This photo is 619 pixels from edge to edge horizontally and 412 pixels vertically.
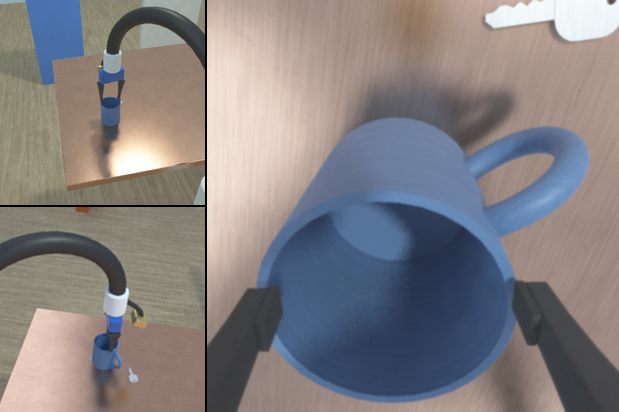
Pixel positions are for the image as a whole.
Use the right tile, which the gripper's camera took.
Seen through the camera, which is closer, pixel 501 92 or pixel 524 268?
pixel 501 92

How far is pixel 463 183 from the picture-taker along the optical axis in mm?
126

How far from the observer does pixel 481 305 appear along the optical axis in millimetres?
139

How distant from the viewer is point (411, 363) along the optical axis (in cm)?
14.0

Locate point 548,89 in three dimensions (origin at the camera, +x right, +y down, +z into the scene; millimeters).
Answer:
(58, -50, 171)

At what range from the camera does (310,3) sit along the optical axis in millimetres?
157

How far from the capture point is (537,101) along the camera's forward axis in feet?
0.569

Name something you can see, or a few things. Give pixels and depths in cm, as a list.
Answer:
- mug (407,264): 19.8 cm
- key (564,16): 15.6 cm

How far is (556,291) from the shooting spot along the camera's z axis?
0.215 m

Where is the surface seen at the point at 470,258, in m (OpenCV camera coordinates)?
(0.024, 0.022, 0.167)

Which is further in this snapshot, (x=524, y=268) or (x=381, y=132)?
(x=524, y=268)

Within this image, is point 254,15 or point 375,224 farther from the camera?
point 375,224

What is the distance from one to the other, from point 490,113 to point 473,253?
0.062 metres

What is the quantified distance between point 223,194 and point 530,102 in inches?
5.96

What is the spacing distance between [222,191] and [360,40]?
0.100 m

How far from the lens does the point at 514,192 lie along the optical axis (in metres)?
0.191

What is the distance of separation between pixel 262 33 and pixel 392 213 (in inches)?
3.82

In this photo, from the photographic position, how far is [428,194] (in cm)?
10.1
